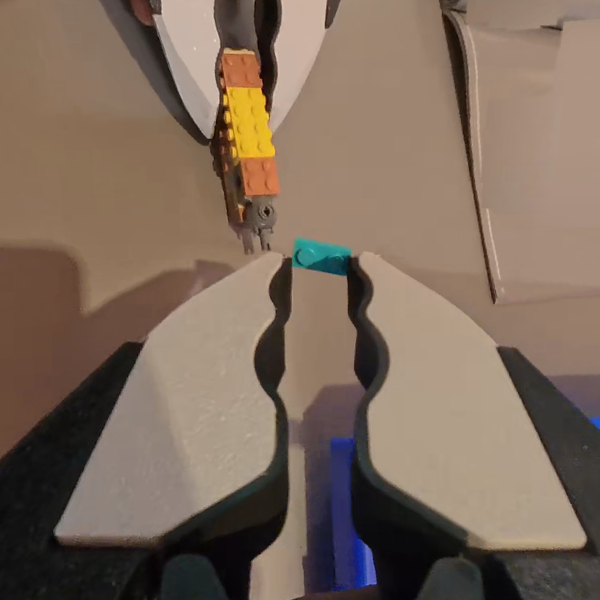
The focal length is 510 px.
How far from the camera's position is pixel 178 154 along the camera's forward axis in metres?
0.251

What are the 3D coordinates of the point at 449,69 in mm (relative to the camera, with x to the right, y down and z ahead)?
(95, -147, 321)

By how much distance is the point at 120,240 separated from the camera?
235 millimetres

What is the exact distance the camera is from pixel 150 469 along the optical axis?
73 millimetres

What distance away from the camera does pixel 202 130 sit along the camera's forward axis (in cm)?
24.1

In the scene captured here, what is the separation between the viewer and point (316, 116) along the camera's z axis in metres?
0.281

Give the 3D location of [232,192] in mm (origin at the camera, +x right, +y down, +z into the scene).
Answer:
(-31, -51, 241)

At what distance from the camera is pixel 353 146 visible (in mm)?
287

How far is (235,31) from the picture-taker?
0.269 metres

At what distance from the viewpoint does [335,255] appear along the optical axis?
14.1 centimetres

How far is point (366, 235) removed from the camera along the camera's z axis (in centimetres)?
28.1

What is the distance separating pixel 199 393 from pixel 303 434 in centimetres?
17.5

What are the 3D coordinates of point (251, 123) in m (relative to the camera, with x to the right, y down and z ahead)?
(-0.021, -0.079, 0.229)
